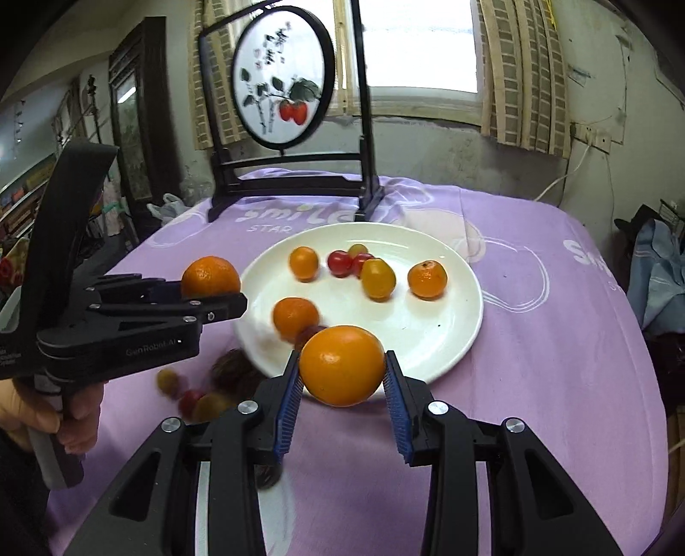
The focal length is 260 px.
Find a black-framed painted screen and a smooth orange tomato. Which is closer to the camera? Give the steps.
Black-framed painted screen: at (283, 86), depth ≈ 34.3 cm
Smooth orange tomato: at (341, 365), depth ≈ 10.3 cm
Depths: 10.3 < 34.3
Closer to the camera: smooth orange tomato
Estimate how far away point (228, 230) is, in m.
0.443
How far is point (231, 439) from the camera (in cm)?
6.1
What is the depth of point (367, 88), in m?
0.321
